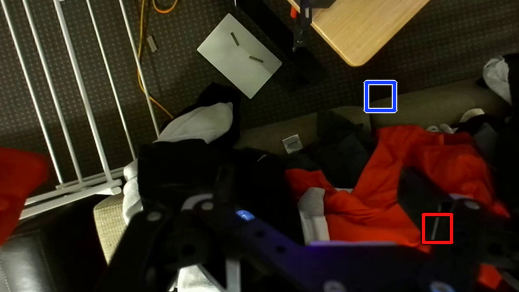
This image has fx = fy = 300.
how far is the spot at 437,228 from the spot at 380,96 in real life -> Straight line: 124.7 cm.
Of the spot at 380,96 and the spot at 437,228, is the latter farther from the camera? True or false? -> False.
